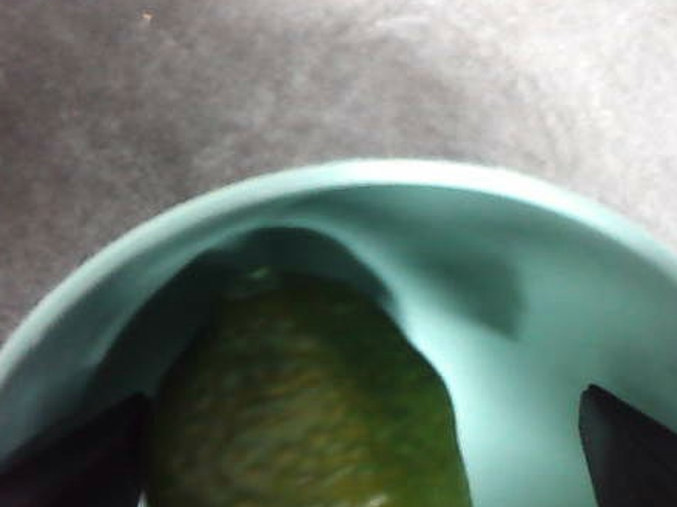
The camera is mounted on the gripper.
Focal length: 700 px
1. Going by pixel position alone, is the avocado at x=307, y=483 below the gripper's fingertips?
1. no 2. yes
2
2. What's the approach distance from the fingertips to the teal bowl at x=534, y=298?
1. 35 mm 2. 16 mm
2
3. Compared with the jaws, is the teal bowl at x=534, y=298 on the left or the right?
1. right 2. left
1
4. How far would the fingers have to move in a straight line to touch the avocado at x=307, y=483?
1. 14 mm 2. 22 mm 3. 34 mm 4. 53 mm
3
